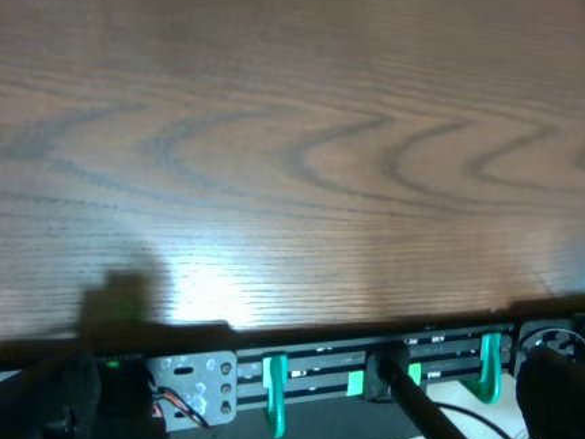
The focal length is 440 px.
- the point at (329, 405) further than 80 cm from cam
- nope
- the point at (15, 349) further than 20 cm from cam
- yep
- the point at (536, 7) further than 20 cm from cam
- yep
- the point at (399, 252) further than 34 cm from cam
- yep
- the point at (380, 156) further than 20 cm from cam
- yep
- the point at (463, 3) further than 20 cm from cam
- yep
